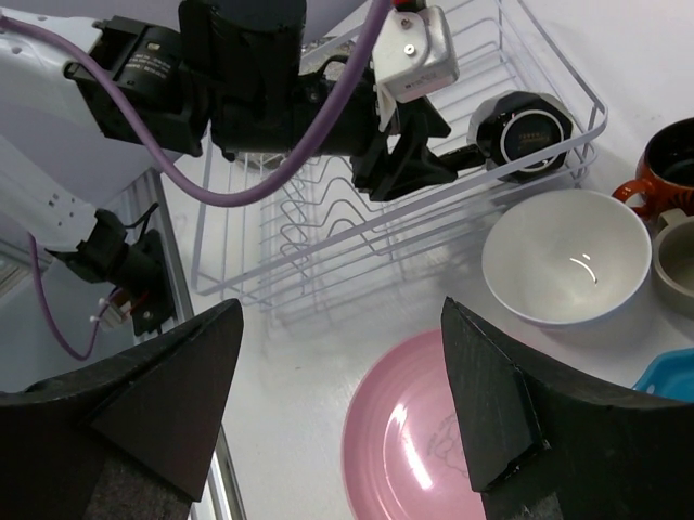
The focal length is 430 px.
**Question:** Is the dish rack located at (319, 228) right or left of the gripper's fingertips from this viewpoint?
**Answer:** Left

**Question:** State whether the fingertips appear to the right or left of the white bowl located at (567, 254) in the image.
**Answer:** Left

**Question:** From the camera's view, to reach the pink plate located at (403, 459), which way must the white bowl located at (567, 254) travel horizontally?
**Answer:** Left

